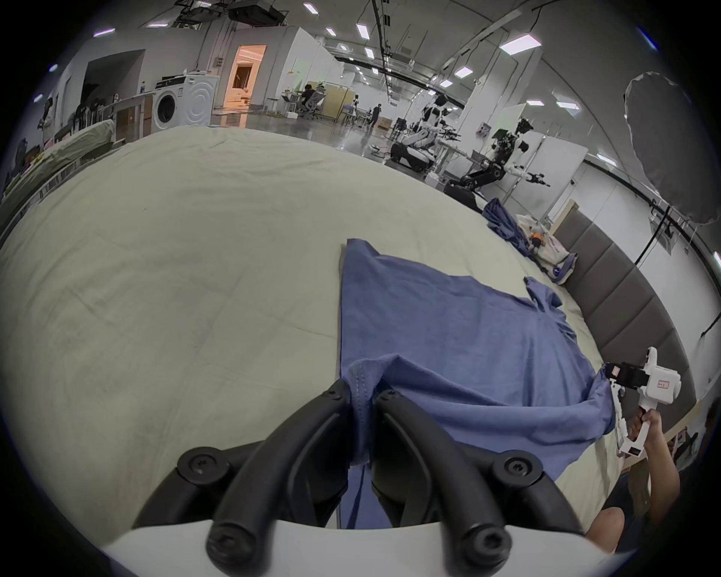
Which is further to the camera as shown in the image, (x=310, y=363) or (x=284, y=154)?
(x=284, y=154)

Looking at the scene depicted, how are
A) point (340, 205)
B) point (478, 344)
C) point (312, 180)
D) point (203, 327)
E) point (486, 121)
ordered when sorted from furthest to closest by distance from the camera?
point (486, 121)
point (312, 180)
point (340, 205)
point (478, 344)
point (203, 327)

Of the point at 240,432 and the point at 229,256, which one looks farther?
the point at 229,256

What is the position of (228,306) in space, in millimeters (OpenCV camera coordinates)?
(-111, 14, 157)

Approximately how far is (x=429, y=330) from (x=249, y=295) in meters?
0.180

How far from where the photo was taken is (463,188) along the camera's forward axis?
2.063 metres

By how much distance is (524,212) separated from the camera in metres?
2.231

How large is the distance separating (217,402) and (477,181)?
9.099 feet

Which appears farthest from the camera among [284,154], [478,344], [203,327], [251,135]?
[251,135]

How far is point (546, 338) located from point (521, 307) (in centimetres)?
8.4

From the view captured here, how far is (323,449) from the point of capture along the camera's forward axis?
63mm

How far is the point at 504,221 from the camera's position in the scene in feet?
2.474

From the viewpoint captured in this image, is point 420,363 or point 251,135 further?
point 251,135

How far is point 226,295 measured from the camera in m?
0.162

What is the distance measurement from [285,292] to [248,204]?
0.568 ft

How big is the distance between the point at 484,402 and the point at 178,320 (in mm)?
279

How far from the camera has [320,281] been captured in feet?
0.703

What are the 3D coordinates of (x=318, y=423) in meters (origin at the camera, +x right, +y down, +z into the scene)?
(-0.016, 0.051, 0.070)

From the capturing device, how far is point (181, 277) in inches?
6.05

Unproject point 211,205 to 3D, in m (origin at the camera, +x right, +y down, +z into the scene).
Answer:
(-0.208, -0.117, 0.236)

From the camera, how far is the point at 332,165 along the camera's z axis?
0.512 meters

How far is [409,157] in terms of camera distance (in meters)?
3.230

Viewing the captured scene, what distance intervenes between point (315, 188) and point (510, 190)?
3525 millimetres
